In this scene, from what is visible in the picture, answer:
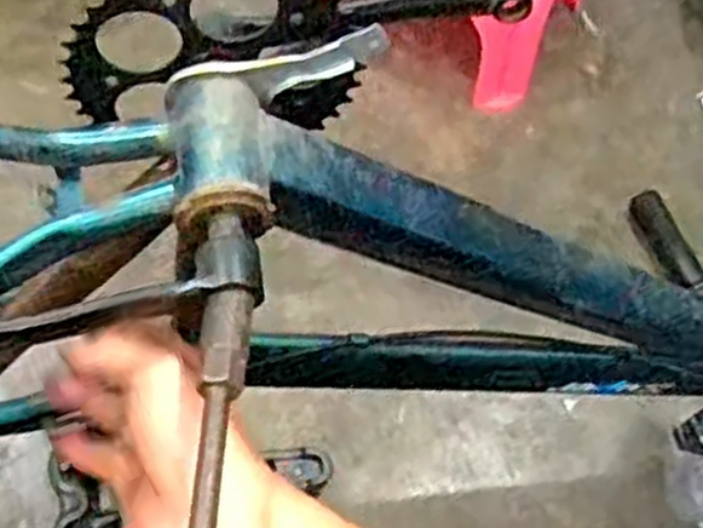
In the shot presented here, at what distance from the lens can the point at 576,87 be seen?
1.130m

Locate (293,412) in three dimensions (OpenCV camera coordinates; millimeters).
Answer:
(-58, 143, 922)

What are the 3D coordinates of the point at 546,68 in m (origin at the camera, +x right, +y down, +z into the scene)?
(0.221, -0.226, 1.136)

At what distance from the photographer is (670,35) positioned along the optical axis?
1196mm

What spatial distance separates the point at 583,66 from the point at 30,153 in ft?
2.743

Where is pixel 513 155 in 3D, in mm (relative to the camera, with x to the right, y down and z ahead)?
(176, -120, 1088)

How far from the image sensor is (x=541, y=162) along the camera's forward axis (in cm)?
108.6

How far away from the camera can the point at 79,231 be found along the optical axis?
42.6 cm

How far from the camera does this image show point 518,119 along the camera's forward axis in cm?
111.0

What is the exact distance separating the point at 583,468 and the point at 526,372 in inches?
11.04

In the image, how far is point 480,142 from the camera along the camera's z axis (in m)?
1.086

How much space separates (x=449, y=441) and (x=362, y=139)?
320 millimetres

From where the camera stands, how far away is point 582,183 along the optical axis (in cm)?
107.5

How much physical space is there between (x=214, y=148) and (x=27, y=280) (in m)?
0.108

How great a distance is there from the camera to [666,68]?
117.0 centimetres

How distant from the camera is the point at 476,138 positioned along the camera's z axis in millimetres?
1084
